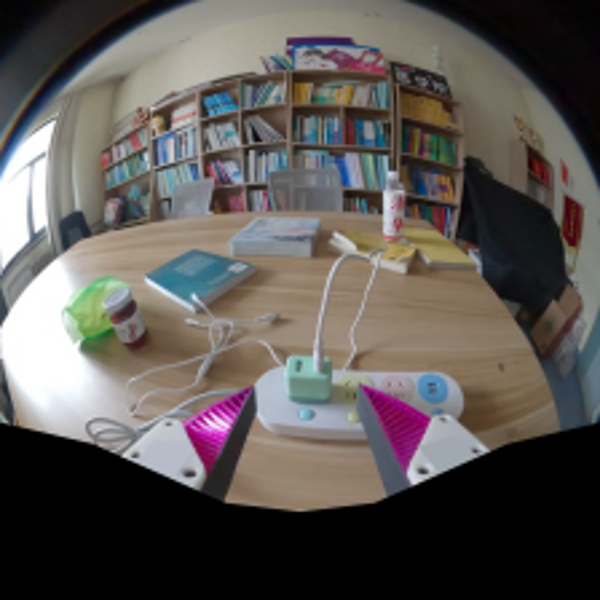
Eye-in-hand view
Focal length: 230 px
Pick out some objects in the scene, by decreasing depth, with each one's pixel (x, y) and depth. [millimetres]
- gray chair: [188, 199]; 1751 mm
- wooden bookshelf: [175, 119]; 1452 mm
- wooden bookshelf: [429, 127]; 1311 mm
- gray chair: [306, 188]; 1301 mm
- yellow book: [435, 250]; 565 mm
- thick gray book: [279, 237]; 563 mm
- white bottle: [395, 191]; 531 mm
- yellow book: [397, 255]; 510 mm
- teal book: [204, 274]; 462 mm
- white power strip: [427, 392]; 211 mm
- white power strip: [164, 448]; 70 mm
- white power strip: [445, 443]; 69 mm

